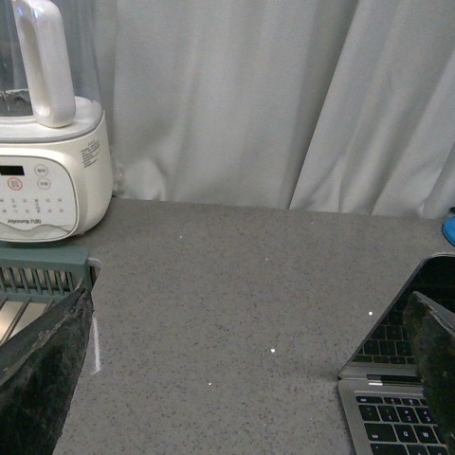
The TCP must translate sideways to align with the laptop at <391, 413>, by 16.8 centimetres right.
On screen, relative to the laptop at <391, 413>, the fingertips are higher.
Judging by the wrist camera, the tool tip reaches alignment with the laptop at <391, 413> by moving down.
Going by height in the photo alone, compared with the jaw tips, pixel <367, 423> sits lower.
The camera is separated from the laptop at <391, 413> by 36.9 centimetres.
